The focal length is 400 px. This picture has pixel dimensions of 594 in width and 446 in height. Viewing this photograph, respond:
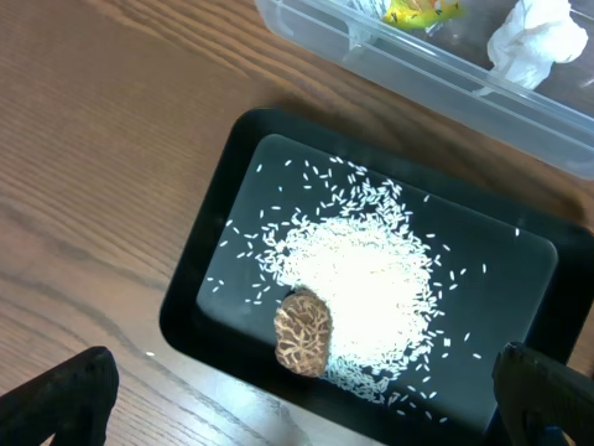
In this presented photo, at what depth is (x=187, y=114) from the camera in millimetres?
336

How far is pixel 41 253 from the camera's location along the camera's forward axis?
1.143 ft

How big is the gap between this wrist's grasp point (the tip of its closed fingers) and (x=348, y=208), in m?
0.227

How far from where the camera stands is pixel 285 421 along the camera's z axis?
12.58 inches

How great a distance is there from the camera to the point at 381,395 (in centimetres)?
30.8

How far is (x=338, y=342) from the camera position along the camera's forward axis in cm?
31.2

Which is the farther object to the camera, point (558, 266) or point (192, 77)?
point (192, 77)

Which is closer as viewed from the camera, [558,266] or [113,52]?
[558,266]

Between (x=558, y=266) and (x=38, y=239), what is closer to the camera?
(x=558, y=266)

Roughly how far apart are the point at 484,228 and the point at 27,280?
1.250 ft

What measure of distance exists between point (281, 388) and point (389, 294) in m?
0.108

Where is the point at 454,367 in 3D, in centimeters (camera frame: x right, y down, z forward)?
(12.0, 11.0, 30.3)

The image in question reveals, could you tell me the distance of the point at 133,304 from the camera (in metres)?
0.337

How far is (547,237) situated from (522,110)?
0.374 ft

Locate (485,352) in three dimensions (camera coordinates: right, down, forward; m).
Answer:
(0.143, 0.098, 0.301)

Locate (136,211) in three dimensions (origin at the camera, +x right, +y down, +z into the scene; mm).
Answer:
(-134, -10, 339)

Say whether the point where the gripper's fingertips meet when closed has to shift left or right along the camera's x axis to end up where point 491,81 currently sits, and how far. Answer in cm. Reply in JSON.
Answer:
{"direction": "right", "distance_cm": 10.5}

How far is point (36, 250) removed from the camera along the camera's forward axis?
1.145 feet

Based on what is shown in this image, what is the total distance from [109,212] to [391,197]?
23.4 cm

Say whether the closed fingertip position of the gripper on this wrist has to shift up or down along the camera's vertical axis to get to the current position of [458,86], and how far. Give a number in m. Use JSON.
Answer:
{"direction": "up", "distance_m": 0.117}

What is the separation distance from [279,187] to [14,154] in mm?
237

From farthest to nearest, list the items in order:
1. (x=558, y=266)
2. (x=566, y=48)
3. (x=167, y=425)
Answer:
(x=167, y=425)
(x=558, y=266)
(x=566, y=48)

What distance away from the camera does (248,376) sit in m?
0.301

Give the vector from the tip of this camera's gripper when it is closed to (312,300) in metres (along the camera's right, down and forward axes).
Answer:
(0.011, 0.024, 0.207)

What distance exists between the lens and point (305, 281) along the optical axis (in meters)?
0.316

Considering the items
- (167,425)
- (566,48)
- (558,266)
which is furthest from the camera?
(167,425)

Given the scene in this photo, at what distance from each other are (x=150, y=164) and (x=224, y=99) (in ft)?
0.270
